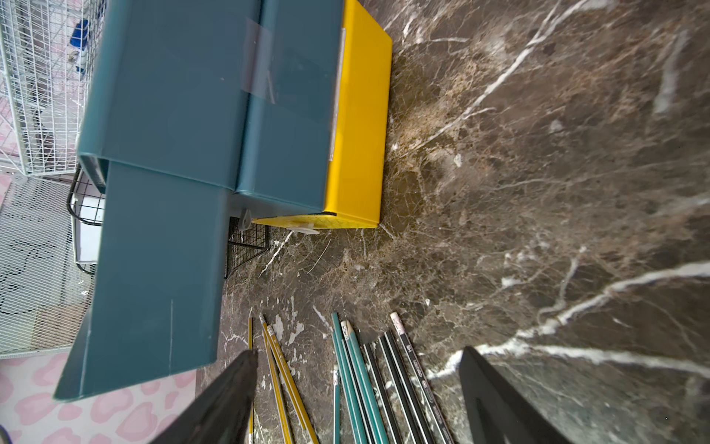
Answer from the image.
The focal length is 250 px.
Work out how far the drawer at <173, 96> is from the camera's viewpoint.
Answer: I'd estimate 14.2 centimeters.
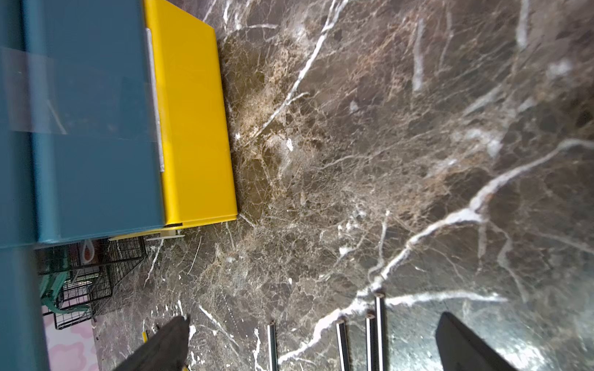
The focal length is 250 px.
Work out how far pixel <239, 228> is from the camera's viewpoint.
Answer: I'd estimate 27.7 centimeters.
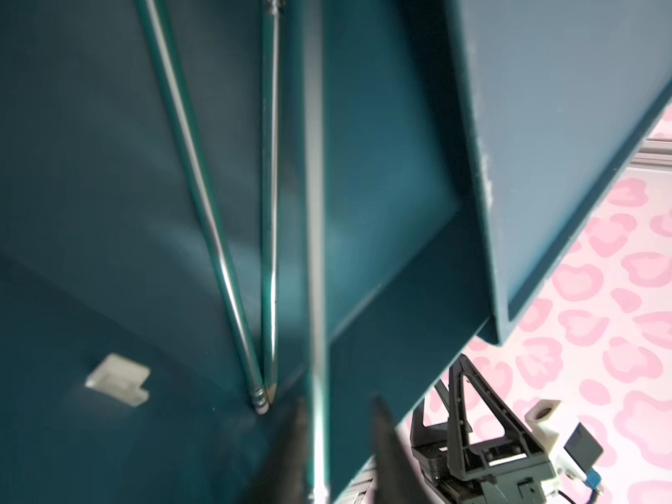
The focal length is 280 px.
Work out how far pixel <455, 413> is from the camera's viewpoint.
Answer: I'd estimate 22.0 centimeters.
